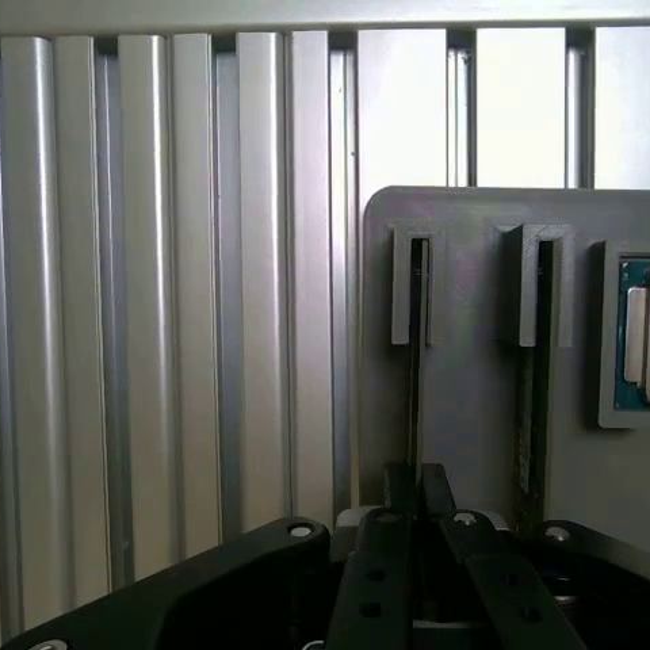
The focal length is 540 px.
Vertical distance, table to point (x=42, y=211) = 0.00 meters.
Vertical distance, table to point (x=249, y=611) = 0.09 meters.
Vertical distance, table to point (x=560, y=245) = 0.03 meters.
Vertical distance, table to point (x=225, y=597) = 0.09 meters.
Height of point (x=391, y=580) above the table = 0.10 meters.
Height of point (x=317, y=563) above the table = 0.08 meters.
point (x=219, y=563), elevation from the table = 0.09 meters.
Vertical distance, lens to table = 0.18 meters.
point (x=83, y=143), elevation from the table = 0.00 meters.
